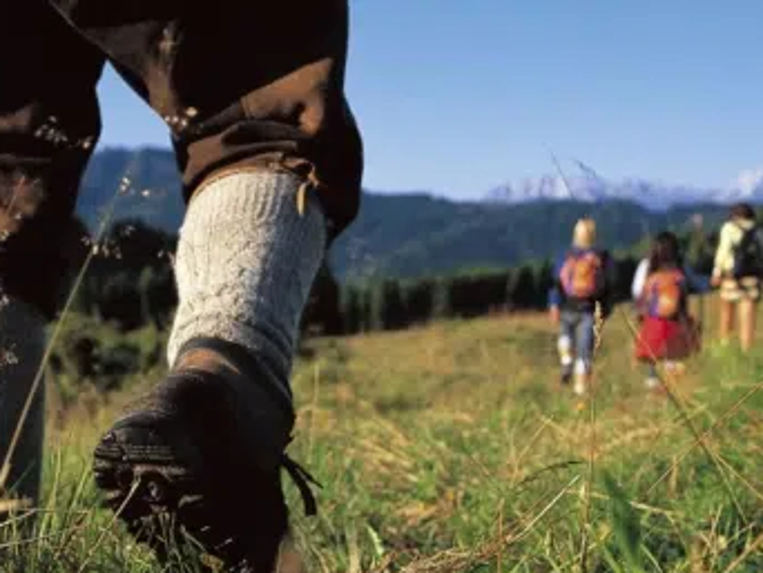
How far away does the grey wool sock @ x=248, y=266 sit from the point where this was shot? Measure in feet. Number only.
5.6
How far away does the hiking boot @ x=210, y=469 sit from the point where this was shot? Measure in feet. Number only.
5.1
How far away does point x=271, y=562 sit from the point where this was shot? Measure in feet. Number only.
5.4
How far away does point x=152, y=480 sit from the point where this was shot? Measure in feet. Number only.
5.0
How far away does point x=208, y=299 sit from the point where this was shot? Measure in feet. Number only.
5.5
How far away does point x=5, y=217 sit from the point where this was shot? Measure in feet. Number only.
5.9
